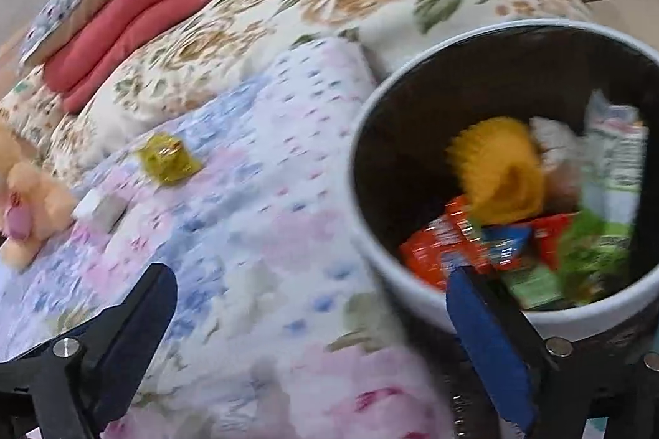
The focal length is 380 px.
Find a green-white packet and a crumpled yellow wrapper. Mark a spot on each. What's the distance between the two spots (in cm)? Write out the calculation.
Green-white packet: pixel (611, 165), depth ~ 16.7 cm
Crumpled yellow wrapper: pixel (167, 157), depth ~ 35.4 cm
Gap across the image ~ 30.8 cm
Depth gap = 35.4 - 16.7 = 18.7 cm
Distance = sqrt(gap across the image**2 + depth gap**2) = sqrt(30.8**2 + 18.7**2) = 36.0 cm
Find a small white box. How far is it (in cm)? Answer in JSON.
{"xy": [100, 208], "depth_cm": 38.6}
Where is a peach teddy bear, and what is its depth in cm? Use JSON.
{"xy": [10, 190], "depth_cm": 43.4}
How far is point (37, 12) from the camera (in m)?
1.34
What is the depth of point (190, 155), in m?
0.38
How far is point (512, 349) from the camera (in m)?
0.07
